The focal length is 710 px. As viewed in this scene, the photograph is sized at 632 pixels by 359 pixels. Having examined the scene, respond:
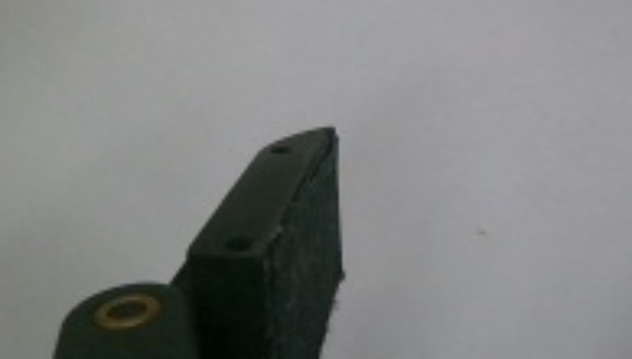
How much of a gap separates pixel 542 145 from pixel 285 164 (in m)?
0.10

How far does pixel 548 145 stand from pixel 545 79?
0.78 inches

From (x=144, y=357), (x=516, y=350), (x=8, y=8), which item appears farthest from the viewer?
(x=8, y=8)

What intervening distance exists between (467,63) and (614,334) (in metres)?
0.08

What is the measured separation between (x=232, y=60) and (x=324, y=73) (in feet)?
0.07

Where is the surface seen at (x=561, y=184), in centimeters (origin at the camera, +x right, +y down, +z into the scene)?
(6.2, 0.1, 17.1)

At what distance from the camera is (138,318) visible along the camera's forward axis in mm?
72

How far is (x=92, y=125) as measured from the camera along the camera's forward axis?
0.548 feet

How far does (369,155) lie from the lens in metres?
0.17

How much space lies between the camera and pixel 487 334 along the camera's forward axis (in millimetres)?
155

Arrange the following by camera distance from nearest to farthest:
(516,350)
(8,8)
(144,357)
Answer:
(144,357) < (516,350) < (8,8)

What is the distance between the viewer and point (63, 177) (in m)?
0.16

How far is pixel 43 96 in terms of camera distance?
0.17 metres

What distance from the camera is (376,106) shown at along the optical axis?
0.18m

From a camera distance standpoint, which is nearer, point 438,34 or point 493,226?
point 493,226

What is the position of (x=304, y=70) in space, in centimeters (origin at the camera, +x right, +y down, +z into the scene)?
(-0.2, -2.7, 17.8)

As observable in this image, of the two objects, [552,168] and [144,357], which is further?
[552,168]

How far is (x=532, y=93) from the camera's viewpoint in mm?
182

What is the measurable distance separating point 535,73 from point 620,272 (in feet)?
0.19

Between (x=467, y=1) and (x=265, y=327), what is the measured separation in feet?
0.47

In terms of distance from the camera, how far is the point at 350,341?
152 mm

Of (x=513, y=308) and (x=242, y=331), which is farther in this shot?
(x=513, y=308)

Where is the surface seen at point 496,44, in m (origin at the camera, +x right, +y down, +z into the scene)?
(0.049, -0.037, 0.187)
